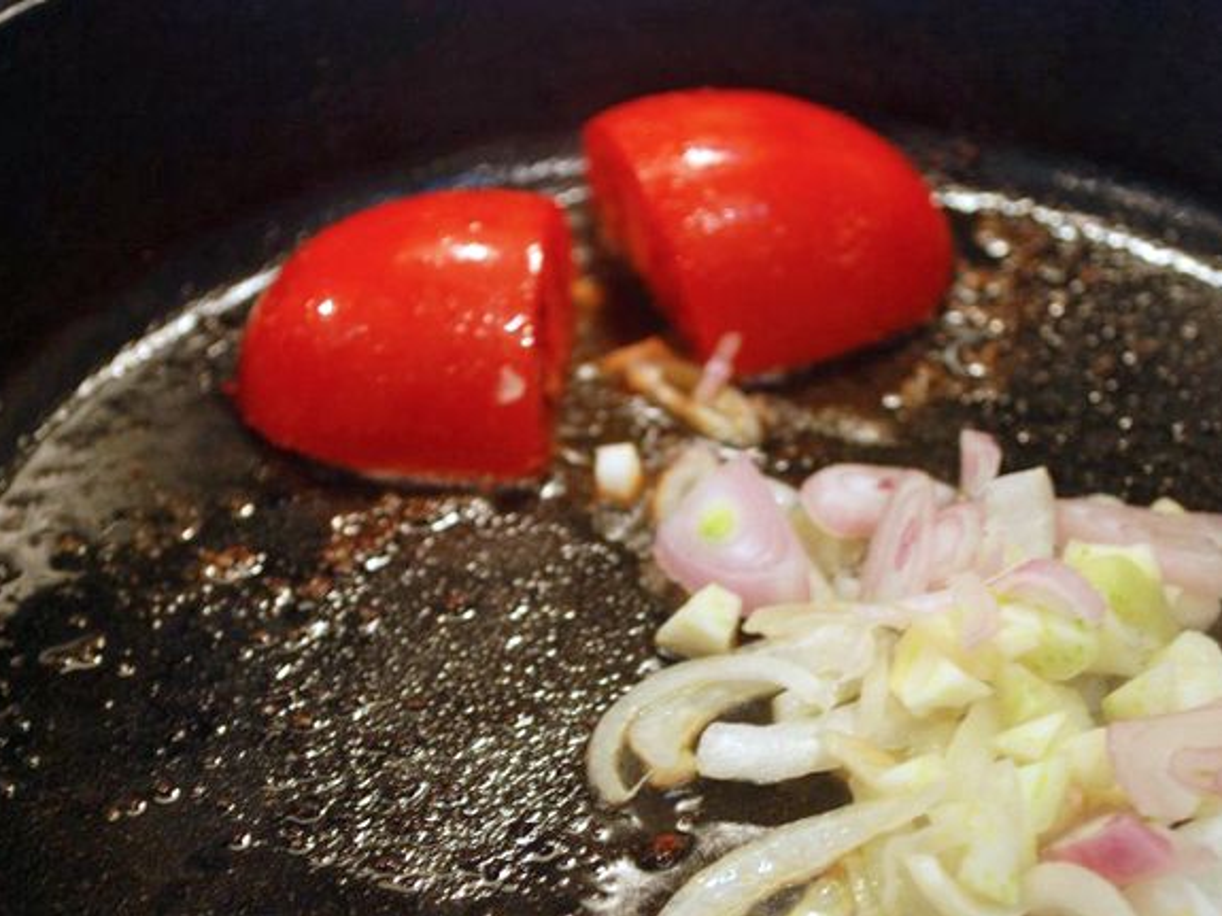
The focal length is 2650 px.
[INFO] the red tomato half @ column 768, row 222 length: 6 centimeters
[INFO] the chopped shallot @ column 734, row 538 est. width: 2 centimeters
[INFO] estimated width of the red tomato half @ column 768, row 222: 4 centimeters
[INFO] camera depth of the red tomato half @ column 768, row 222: 39 centimeters
